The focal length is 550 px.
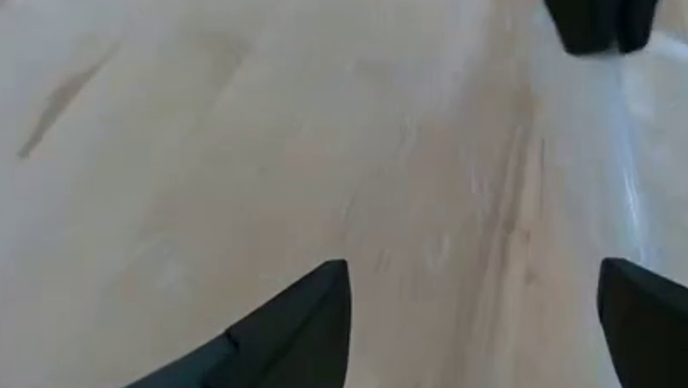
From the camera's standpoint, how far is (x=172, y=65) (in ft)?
0.74

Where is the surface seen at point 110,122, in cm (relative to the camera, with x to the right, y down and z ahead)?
(-8.1, -2.5, 20.7)

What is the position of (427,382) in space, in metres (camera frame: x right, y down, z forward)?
(0.027, 0.061, 0.175)

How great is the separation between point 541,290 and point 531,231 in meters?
0.03

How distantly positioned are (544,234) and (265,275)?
4.30 inches

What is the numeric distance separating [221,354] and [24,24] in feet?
0.67

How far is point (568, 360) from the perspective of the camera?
18.5cm

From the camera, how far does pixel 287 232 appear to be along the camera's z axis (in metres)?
0.20

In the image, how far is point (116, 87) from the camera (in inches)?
8.47

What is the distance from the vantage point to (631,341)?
0.09 meters

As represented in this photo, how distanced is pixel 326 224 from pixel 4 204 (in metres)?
0.10

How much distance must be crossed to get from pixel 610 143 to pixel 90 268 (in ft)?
0.71

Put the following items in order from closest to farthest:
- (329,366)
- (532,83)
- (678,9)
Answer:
(329,366) < (532,83) < (678,9)

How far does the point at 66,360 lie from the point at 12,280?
1.18 inches

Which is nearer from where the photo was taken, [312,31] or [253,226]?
[253,226]

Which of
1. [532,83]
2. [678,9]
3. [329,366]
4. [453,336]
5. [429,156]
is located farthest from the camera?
[678,9]

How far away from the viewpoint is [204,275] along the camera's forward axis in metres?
0.18

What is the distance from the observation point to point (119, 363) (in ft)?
0.54

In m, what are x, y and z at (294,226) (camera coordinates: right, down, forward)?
(-0.017, 0.011, 0.197)

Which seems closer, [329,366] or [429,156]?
[329,366]

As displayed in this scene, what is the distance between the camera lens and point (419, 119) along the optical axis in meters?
0.23

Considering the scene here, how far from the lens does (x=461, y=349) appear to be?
18.2 centimetres

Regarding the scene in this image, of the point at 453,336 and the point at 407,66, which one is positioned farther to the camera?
the point at 407,66
